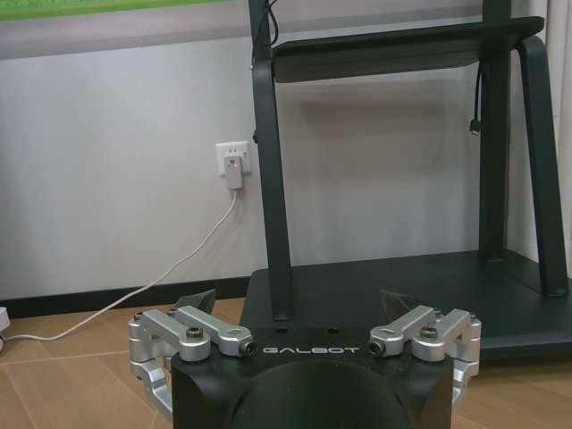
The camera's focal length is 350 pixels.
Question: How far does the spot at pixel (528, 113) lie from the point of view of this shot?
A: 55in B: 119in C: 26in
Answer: C

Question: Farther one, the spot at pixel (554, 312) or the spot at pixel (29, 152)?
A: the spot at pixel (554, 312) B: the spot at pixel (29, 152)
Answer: B

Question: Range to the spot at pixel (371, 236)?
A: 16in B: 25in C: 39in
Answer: C

